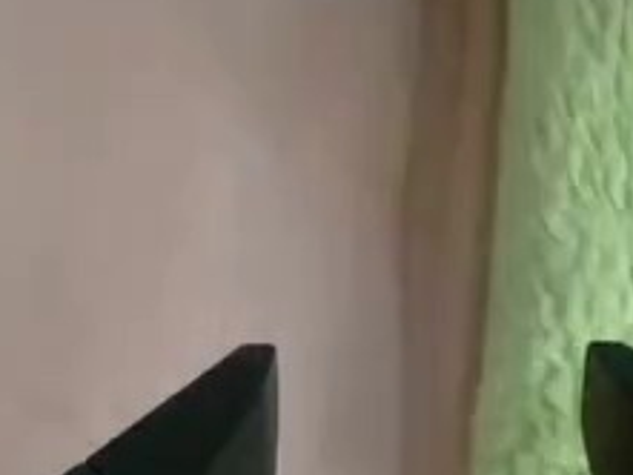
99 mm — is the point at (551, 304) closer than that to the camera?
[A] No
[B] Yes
[A] No
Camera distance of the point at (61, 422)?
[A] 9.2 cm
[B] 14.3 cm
[B] 14.3 cm
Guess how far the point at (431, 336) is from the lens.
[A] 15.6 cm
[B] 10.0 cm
[A] 15.6 cm
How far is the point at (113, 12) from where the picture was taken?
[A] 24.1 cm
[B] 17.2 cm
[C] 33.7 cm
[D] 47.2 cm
[B] 17.2 cm
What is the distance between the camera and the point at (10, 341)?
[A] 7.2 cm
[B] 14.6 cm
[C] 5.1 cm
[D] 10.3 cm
[B] 14.6 cm
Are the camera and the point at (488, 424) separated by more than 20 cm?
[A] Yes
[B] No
[B] No
